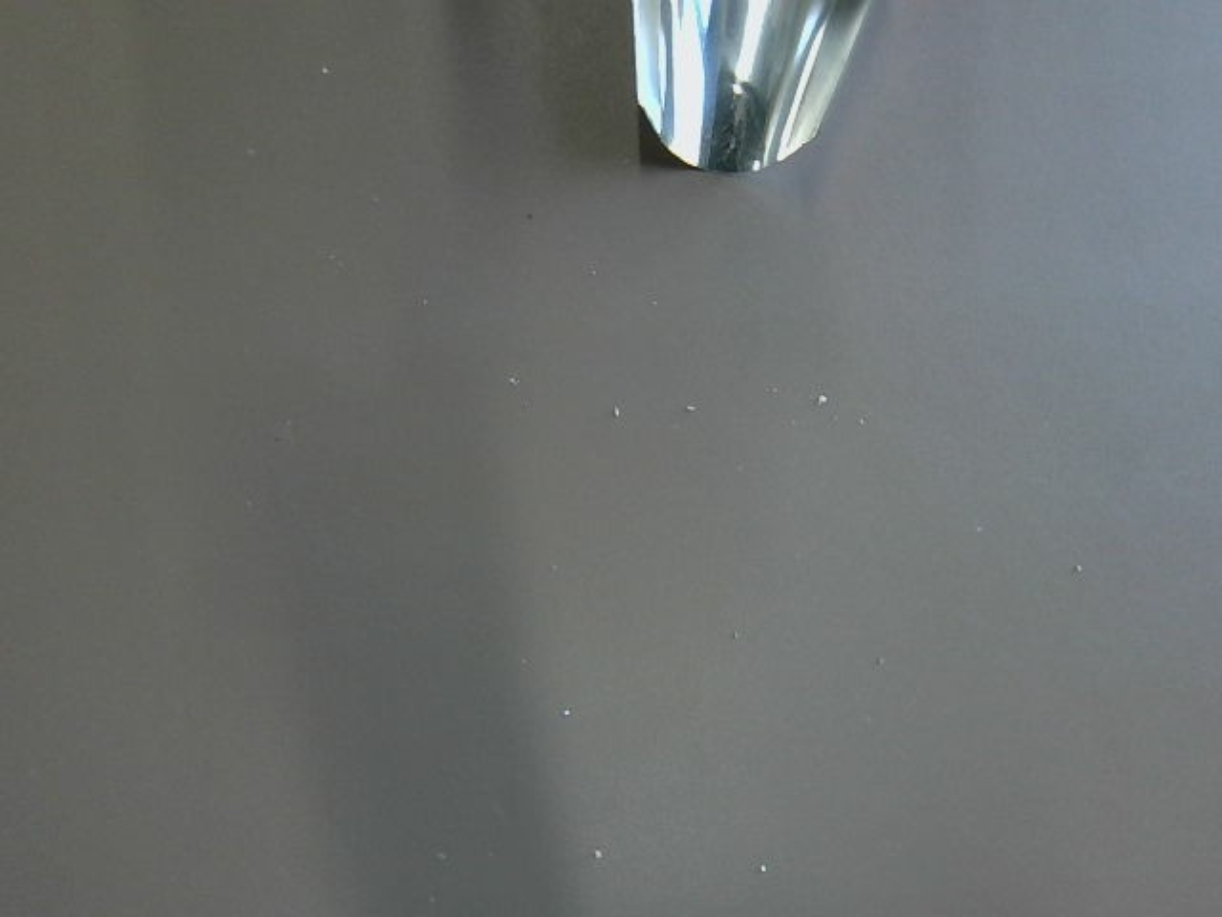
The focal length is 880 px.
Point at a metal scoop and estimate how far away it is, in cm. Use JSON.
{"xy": [736, 75], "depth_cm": 32.1}
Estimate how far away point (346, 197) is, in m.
0.342
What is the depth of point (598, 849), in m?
0.352
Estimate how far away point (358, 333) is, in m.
0.344
